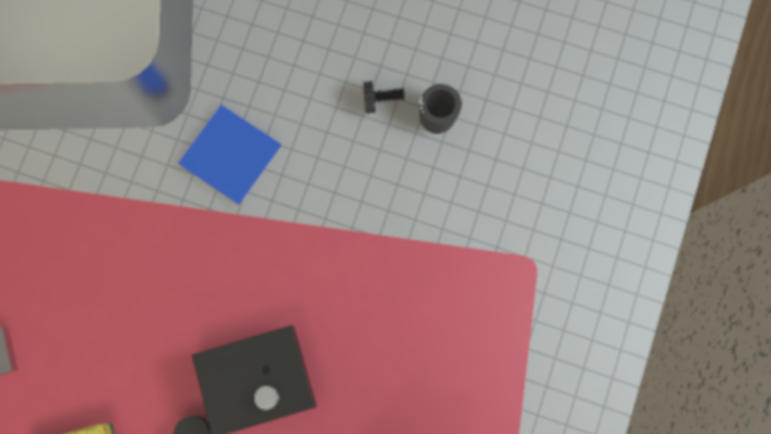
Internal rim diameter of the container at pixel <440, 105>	0.021 meters
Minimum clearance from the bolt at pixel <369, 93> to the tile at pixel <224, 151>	0.068 meters
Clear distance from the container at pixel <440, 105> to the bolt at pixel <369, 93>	0.012 meters
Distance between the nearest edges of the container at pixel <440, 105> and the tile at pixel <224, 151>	0.106 meters
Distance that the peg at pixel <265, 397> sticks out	0.009 meters
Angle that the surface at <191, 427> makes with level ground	0°
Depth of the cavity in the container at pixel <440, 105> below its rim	0.026 meters
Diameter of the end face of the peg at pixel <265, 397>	0.015 meters
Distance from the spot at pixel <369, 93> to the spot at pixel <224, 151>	0.117 meters
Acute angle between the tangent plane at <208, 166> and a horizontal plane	0°
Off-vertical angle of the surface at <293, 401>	90°
